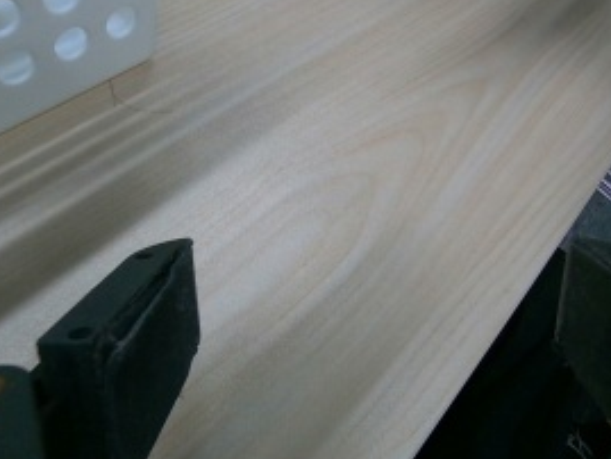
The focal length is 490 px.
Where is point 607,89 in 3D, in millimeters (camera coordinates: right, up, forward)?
(141, 65, 219)

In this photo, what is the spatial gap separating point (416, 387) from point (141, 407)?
82 millimetres

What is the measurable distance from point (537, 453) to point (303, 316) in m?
0.15

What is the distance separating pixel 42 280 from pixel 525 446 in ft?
0.68

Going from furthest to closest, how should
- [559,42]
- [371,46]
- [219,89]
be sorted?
1. [559,42]
2. [371,46]
3. [219,89]

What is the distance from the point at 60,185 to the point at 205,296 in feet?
0.16

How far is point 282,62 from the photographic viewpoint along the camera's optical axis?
177 millimetres

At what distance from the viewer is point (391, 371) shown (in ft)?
0.44

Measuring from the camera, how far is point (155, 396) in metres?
0.08

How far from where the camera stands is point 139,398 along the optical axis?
0.07m

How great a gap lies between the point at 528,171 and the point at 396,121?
5.5cm

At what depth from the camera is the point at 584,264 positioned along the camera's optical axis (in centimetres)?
7.6

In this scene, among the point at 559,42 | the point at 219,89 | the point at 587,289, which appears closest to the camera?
the point at 587,289

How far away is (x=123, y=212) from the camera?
5.39 inches

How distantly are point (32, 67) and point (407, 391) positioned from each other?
12.8cm

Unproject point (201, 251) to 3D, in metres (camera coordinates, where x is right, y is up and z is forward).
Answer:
(-0.028, -0.006, 0.137)

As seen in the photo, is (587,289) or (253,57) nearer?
(587,289)

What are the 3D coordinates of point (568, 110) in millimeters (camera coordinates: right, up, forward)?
(114, 52, 205)

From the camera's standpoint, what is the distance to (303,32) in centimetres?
18.7

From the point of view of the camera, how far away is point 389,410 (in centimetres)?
12.9

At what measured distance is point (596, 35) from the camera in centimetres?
23.7

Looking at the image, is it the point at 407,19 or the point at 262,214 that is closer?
the point at 262,214
